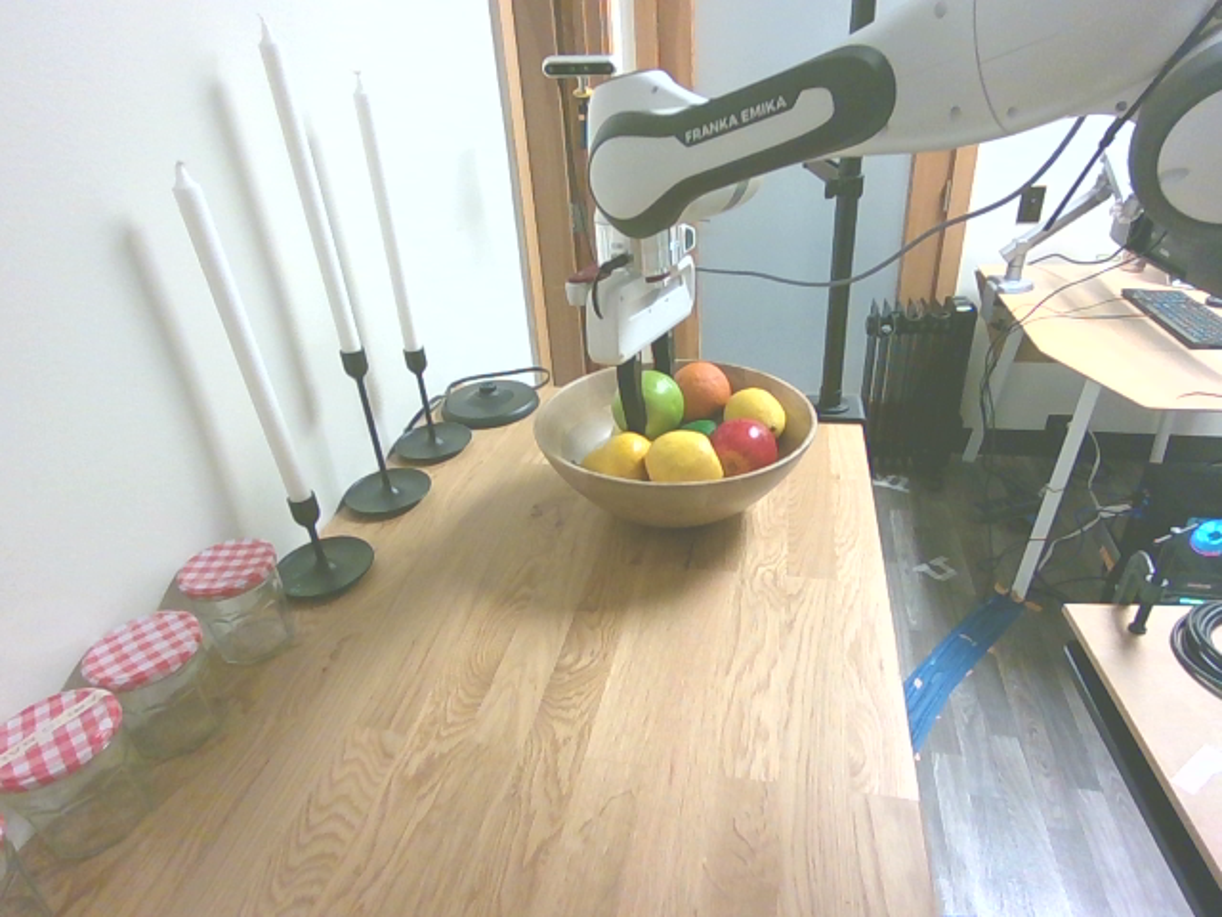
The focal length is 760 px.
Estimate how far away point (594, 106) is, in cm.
70.1
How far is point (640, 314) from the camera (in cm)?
76.0
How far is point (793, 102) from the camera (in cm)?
51.6
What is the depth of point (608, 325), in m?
0.721
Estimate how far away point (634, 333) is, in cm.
75.3
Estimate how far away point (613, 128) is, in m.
0.600
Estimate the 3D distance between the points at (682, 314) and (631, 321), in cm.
12.9
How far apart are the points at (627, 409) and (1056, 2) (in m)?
0.495
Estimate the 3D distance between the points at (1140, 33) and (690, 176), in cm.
28.2
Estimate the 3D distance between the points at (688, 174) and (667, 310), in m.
0.245
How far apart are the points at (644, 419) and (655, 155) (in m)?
0.302
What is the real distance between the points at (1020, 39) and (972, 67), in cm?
2.9
